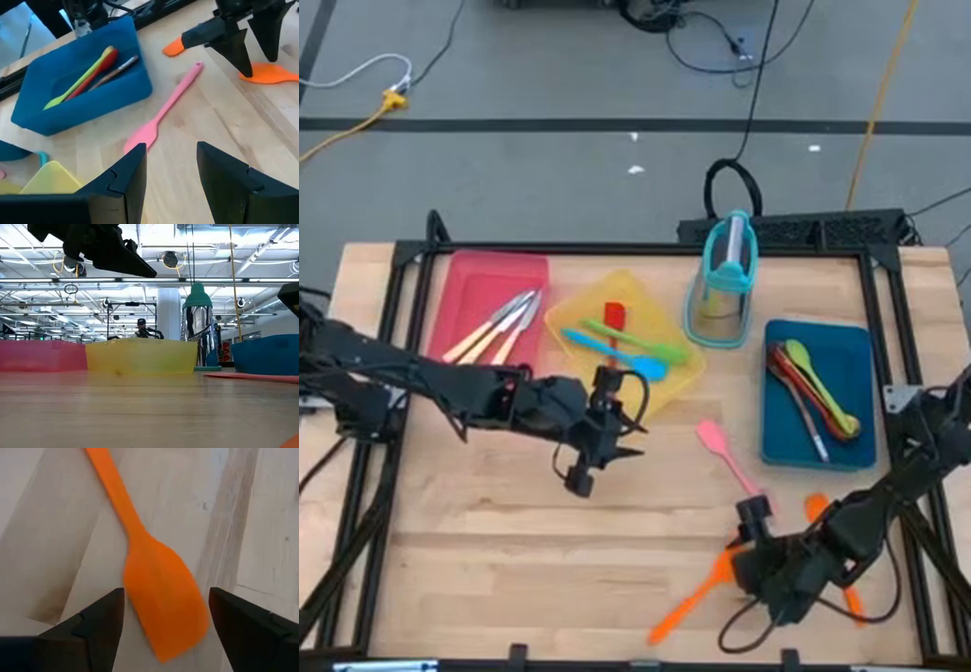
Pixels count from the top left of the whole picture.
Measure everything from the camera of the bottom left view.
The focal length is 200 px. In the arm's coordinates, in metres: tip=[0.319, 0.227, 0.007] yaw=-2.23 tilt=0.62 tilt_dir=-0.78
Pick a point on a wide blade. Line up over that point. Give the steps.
Wide blade: pixel (164, 606)
Going straight down, the gripper lands at: (163, 596)
Offset right in the image: about 0.001 m
Offset up in the image: about -0.006 m
Image right, in the arm's axes = (cos(yaw), sin(yaw)) = (cos(-2.23), sin(-2.23)) = (-0.612, -0.790)
Image up, in the arm's axes = (-sin(yaw), cos(yaw)) = (0.790, -0.612)
Move = offset right * image right + offset up * image up = 0.001 * (-0.612, -0.790) + (-0.006) * (0.790, -0.612) = (-0.005, 0.003) m
New position = tip + move = (0.319, 0.227) + (-0.005, 0.003) = (0.314, 0.230) m
Length of the move = sqrt((-0.005)^2 + 0.003^2) = 0.006 m
Lined up before moving (within 0.02 m)? 0.006 < 0.02, so yes
